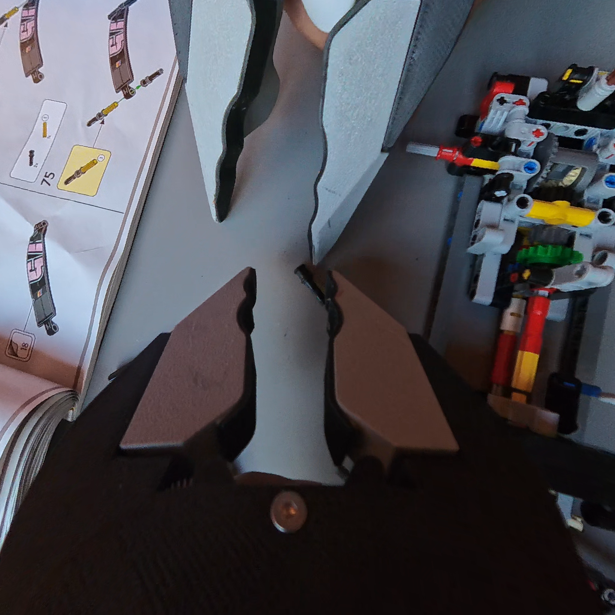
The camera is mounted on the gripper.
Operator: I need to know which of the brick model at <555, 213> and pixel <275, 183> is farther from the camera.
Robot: pixel <275, 183>
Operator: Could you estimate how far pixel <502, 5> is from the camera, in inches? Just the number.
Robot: 6.8
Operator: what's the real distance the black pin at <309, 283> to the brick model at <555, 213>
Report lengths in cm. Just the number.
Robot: 11.2
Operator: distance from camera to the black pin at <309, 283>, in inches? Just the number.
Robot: 6.3
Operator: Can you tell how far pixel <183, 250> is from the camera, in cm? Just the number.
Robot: 17.0
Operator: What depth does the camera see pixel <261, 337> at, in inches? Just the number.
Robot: 6.5
